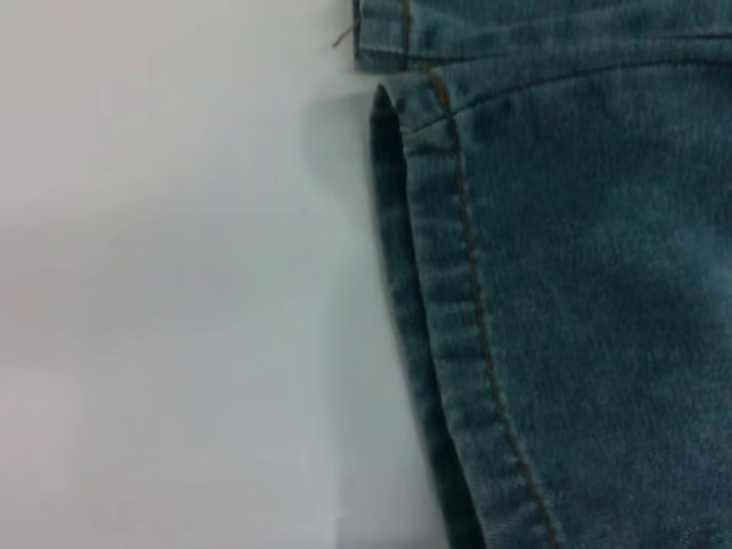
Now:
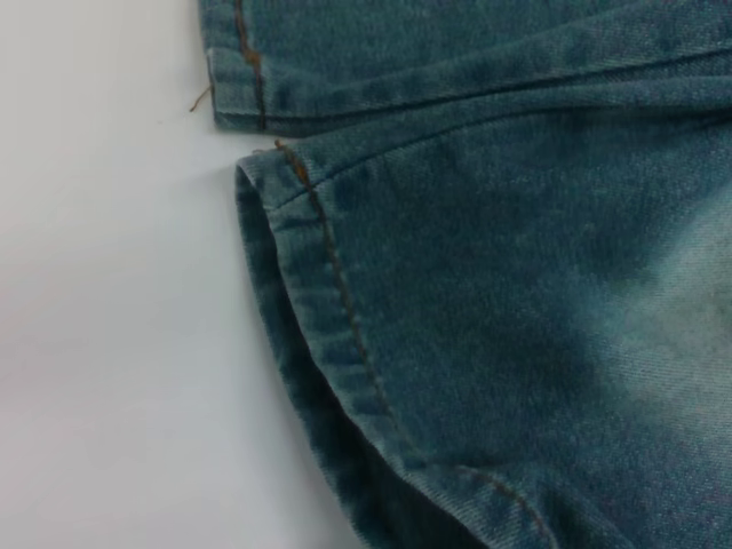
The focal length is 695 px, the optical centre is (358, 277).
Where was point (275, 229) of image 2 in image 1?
[408, 153]
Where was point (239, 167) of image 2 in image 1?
[381, 86]
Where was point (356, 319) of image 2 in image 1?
[475, 254]
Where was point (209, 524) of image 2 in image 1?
[309, 435]
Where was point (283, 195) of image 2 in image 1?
[422, 118]
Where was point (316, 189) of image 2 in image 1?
[455, 116]
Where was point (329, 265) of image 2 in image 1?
[456, 197]
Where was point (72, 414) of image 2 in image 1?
[188, 311]
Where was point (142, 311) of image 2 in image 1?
[265, 222]
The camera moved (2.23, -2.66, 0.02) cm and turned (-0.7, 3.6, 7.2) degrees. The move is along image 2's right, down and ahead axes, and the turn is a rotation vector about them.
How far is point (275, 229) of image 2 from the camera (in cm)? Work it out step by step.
In image 1: (408, 153)
Lens distortion: small
Corrected for the turn = (408, 153) rotated by (0.7, -3.6, -7.2) degrees = (348, 142)
Parallax in y = 142 - 229 = -87 px
Pixels from centre = 142 - 277 = -135 px
Depth = (focal length · move down - pixels from centre · move ahead) / parallax = (695 · (-2.66) - (-135) · 0.02) / (-87) = (-1848.7 - (-2.7)) / (-87) = -1846 / (-87) = 21.2 cm
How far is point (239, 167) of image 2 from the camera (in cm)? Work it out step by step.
In image 1: (381, 86)
Lens distortion: small
Corrected for the turn = (381, 86) rotated by (0.7, -3.6, -7.2) degrees = (313, 78)
Parallax in y = 78 - 167 = -89 px
Pixels from centre = 78 - 277 = -199 px
Depth = (focal length · move down - pixels from centre · move ahead) / parallax = (695 · (-2.66) - (-199) · 0.02) / (-89) = (-1848.7 - (-3.98)) / (-89) = -1844.72 / (-89) = 20.7 cm
